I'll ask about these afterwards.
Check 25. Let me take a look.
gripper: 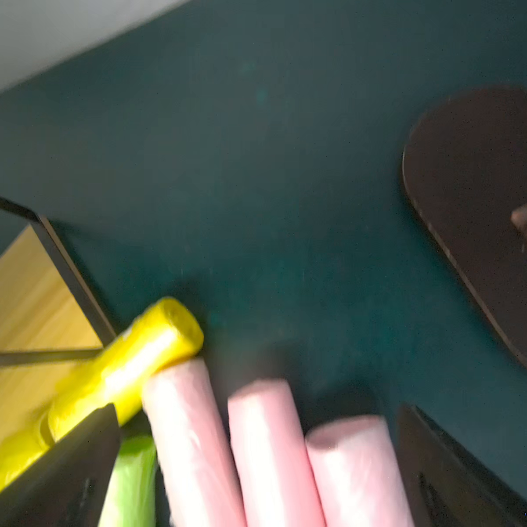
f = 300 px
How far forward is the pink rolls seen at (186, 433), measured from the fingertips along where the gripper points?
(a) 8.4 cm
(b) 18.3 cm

(a)

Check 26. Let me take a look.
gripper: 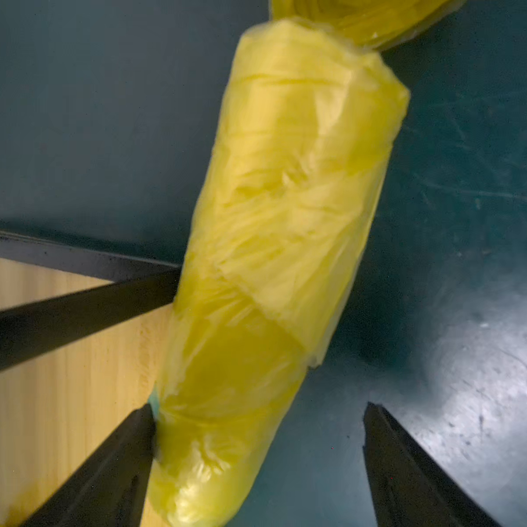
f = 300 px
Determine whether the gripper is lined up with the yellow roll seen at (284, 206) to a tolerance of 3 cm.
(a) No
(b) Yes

(a)

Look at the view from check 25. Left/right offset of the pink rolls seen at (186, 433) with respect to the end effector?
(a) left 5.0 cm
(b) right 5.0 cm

(a)

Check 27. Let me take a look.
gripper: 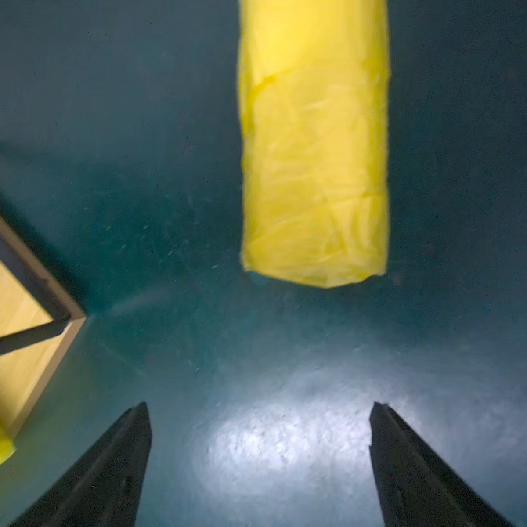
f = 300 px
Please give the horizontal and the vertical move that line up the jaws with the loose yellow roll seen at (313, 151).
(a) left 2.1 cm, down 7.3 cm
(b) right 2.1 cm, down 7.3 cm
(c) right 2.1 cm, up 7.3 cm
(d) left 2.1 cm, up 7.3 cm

(c)

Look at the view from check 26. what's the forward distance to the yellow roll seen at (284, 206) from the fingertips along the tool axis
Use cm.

1.1 cm

